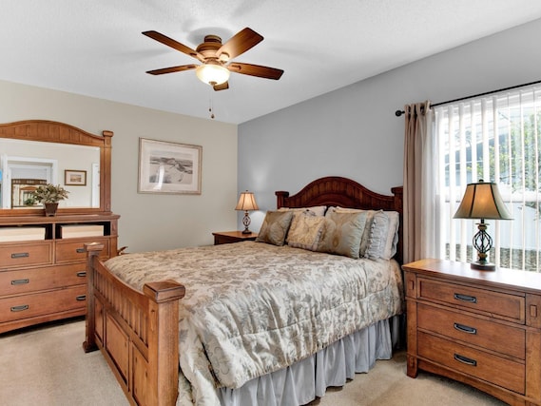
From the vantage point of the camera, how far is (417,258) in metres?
2.71

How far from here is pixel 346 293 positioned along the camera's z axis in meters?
2.23

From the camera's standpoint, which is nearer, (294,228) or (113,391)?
(113,391)

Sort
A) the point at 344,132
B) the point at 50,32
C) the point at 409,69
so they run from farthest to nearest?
the point at 344,132
the point at 409,69
the point at 50,32

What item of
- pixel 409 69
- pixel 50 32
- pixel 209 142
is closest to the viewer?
pixel 50 32

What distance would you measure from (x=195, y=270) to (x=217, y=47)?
157cm

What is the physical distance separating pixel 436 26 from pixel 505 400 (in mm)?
2531

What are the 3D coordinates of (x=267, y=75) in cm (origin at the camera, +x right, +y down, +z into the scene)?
(-2, -98, 244)

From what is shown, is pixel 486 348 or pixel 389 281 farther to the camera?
pixel 389 281

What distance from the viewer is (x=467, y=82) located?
2612 mm

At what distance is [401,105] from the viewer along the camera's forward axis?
10.0 ft

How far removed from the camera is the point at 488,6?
210 centimetres

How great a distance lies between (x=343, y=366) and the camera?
221 cm

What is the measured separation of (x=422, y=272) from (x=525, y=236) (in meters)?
0.79

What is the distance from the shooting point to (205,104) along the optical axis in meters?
4.09

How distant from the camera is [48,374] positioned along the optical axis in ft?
7.60

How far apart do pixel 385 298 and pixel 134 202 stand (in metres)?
3.23

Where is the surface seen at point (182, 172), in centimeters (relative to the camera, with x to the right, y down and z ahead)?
(-128, -44, 453)

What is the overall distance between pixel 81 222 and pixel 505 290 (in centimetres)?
374

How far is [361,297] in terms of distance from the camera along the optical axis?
2.33 meters

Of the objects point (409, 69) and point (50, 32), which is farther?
point (409, 69)

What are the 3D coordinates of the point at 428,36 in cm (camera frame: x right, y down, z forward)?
(123, -129, 247)

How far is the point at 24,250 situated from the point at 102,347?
4.57 ft
